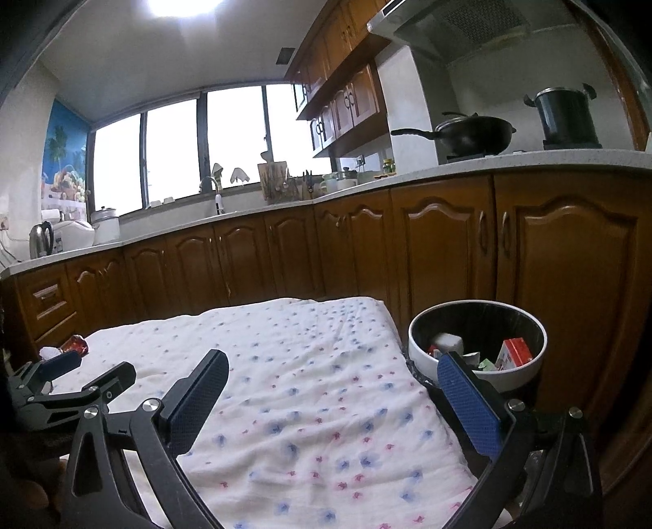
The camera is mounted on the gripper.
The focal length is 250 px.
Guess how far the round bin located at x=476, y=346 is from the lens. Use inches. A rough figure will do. 15
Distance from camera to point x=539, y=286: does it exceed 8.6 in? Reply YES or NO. YES
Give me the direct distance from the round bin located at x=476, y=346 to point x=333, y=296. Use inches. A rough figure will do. 57
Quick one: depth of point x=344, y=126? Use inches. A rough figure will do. 62
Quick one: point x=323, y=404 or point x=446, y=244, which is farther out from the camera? point x=446, y=244
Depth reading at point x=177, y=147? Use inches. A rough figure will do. 73
